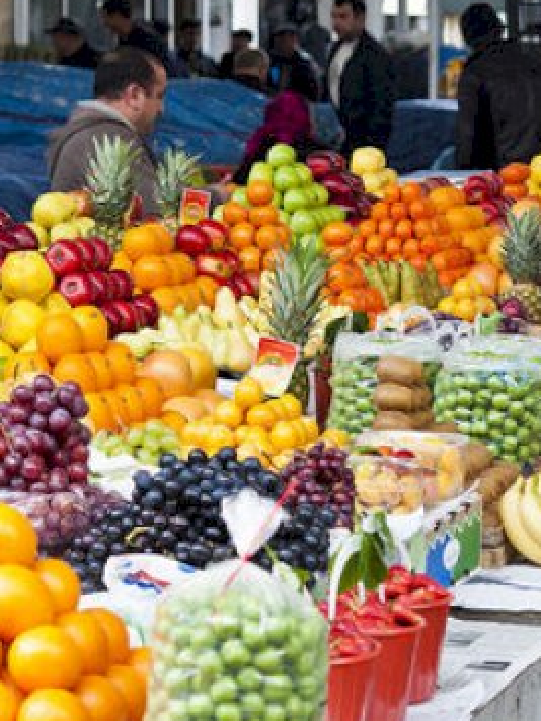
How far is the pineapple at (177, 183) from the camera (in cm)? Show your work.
Edge pixels: (186, 149), (163, 218)
True span ≈ 25.5 cm
Apparent span = √((186 - 163)² + (218 - 149)²) = 73 px
Focal length ≈ 2260 px
Depth = focal length × true span / apparent span = 2260 × 25.5 / 73 = 789.5 cm
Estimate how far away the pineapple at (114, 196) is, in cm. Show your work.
Edge pixels: (109, 136), (114, 244)
True span ≈ 34.5 cm
Apparent span = √((114 - 109)² + (244 - 136)²) = 108 px
Depth = focal length × true span / apparent span = 2260 × 34.5 / 108 = 721.9 cm
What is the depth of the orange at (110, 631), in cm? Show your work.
Edge pixels: (96, 607), (125, 662)
True span ≈ 9.4 cm
Apparent span = √((125 - 96)² + (662 - 607)²) = 62 px
Depth = focal length × true span / apparent span = 2260 × 9.4 / 62 = 342.6 cm
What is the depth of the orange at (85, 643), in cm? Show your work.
Edge pixels: (70, 612), (101, 672)
True span ≈ 9.8 cm
Apparent span = √((101 - 70)² + (672 - 612)²) = 68 px
Depth = focal length × true span / apparent span = 2260 × 9.8 / 68 = 325.7 cm
